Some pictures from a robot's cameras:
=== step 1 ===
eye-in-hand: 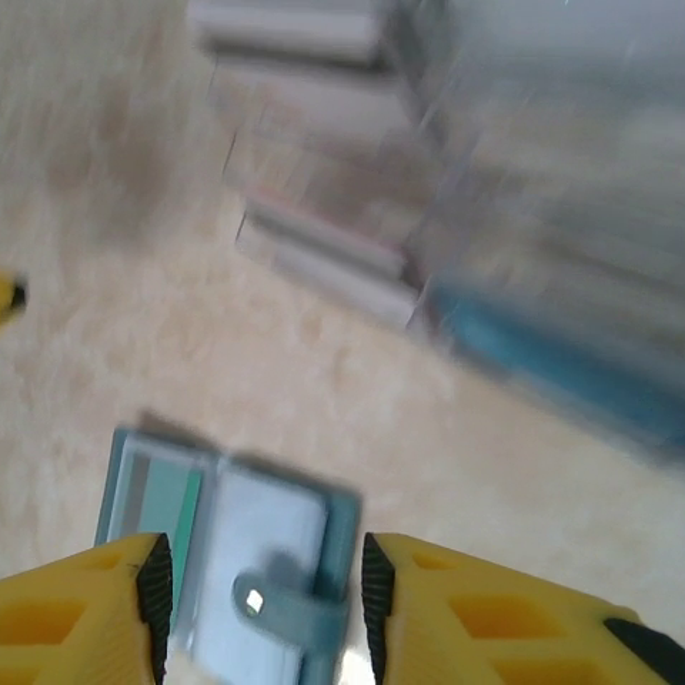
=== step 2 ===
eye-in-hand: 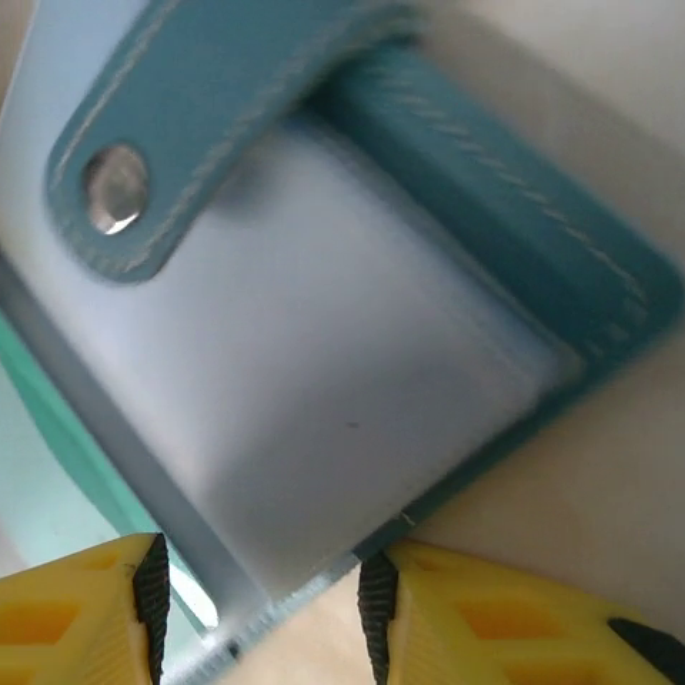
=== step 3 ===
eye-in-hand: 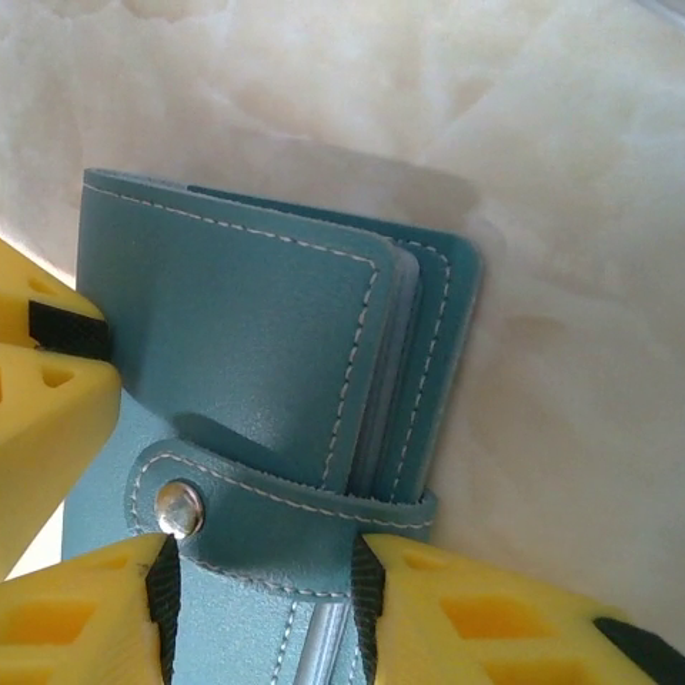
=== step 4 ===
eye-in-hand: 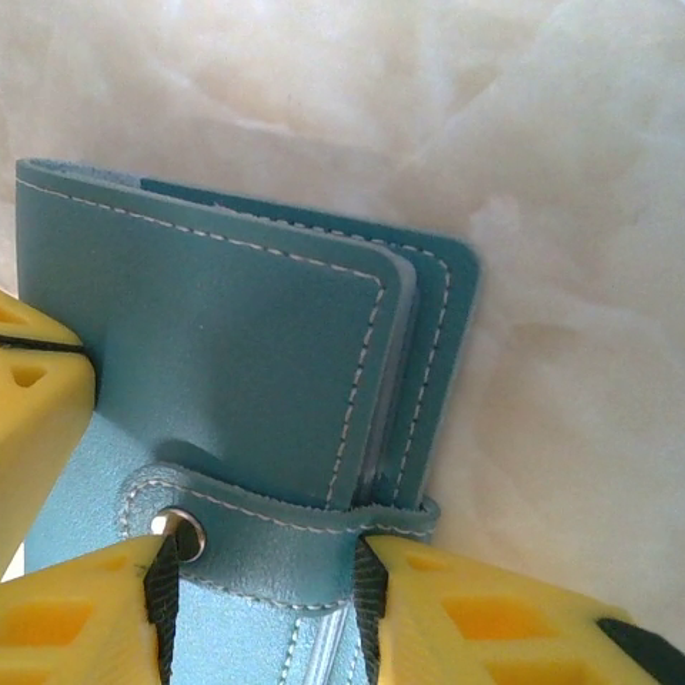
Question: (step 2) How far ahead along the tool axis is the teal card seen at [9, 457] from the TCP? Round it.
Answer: 0.03 m.

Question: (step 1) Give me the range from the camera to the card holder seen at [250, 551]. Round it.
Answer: 0.25 m.

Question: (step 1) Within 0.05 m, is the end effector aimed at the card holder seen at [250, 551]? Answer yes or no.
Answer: No.

